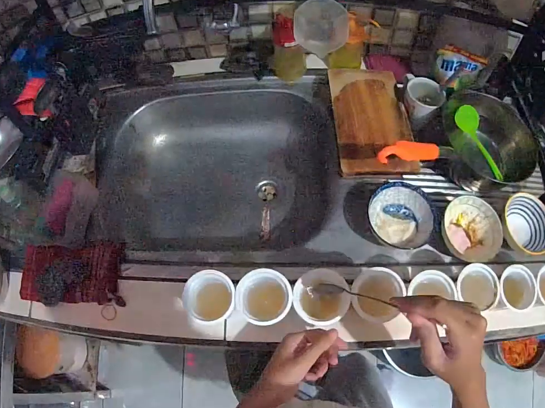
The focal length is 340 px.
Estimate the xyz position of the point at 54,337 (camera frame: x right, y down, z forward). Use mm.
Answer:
(-807, 458, 987)

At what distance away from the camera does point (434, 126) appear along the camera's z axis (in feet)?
1.938

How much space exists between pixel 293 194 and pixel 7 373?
0.947 meters

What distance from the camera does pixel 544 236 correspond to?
1.503 ft

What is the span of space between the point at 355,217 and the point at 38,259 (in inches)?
22.83

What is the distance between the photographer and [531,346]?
103.8cm

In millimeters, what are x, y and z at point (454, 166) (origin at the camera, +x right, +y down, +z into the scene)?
(340, -80, 576)

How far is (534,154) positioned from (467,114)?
159mm

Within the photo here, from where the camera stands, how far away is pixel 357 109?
0.580 metres

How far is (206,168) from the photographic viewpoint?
75.8 cm

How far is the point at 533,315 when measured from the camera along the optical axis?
37.2 cm

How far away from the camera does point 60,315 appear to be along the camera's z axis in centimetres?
53.7

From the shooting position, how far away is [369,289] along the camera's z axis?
41.2 centimetres

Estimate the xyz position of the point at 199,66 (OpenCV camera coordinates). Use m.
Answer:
(-0.165, -0.314, 0.718)

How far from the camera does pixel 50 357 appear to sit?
3.101 feet
